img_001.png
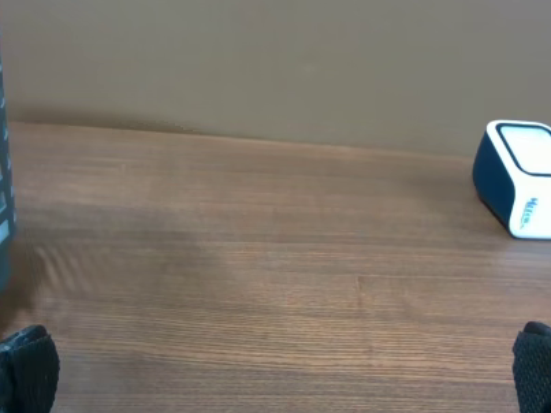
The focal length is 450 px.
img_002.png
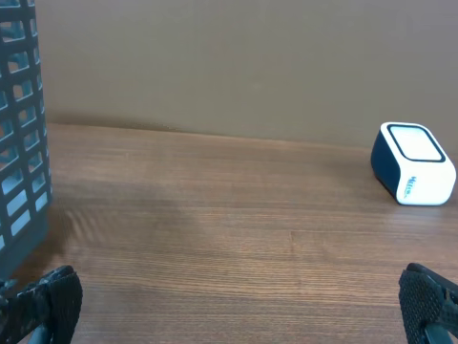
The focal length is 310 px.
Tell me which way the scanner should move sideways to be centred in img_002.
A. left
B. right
A.

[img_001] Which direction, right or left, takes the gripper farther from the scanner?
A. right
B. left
B.

